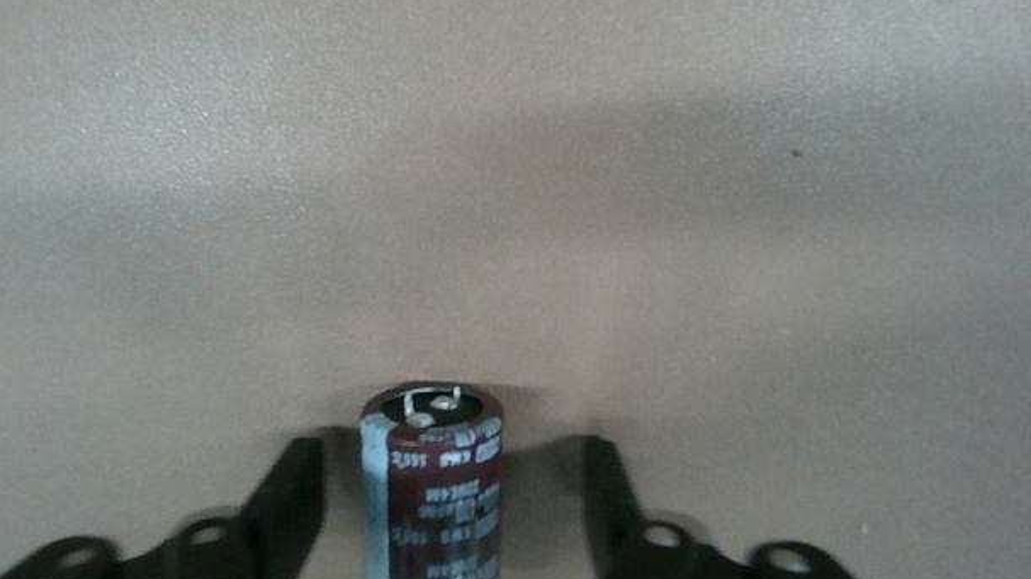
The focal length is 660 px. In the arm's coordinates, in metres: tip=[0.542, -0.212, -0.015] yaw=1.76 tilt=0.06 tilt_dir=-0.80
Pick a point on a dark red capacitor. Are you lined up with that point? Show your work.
Dark red capacitor: at (435, 511)
Going straight down, the gripper lands at: (451, 492)
Gap right in the picture ≈ 0.002 m
Gap up in the picture ≈ 0.014 m, after correcting for the viewing angle (in raw pixels, the point is below the landing spot)
Picture right, in the arm's axes = (cos(yaw), sin(yaw)) = (cos(1.76), sin(1.76)) = (-0.188, 0.982)
Picture up, in the arm's axes = (-sin(yaw), cos(yaw)) = (-0.982, -0.188)
Move = gap right · picture right + gap up · picture up = 0.002 · (-0.188, 0.982) + 0.014 · (-0.982, -0.188) = (-0.014, -0.001) m
Target = tip + move = (0.542, -0.212) + (-0.014, -0.001) = (0.528, -0.213) m
Distance to move = √((-0.014)² + (-0.001)²) = 0.014 m
Lined up (within 0.02 m)? 0.014 < 0.02, so yes
